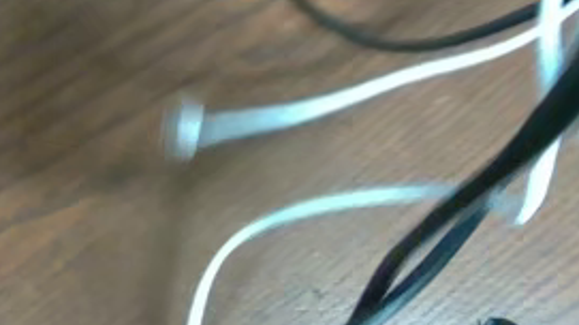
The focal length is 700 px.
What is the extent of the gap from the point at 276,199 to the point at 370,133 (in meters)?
0.04

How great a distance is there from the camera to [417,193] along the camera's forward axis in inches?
10.84

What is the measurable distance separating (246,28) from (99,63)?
0.06 m

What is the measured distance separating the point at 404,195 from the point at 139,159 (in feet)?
0.34

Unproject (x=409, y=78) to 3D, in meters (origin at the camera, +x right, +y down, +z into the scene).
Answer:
(0.047, -0.034, 0.282)

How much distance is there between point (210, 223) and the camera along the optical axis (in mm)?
270

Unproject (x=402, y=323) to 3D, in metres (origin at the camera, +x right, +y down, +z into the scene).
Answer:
(0.041, 0.060, 0.268)

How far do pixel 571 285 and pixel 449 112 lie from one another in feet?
0.26

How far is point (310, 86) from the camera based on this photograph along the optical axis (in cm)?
27.9

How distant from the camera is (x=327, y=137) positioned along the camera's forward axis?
27.7 cm

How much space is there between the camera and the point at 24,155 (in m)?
0.27

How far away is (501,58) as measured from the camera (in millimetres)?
284

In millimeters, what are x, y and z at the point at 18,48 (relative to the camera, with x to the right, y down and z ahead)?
(-113, -47, 277)

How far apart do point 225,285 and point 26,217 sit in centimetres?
8.3

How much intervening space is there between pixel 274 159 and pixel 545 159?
0.342ft

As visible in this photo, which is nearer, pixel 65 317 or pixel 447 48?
pixel 65 317

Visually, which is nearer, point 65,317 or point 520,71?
point 65,317

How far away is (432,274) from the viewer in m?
0.27

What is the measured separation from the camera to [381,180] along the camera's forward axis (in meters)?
0.28

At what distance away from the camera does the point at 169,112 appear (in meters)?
0.28
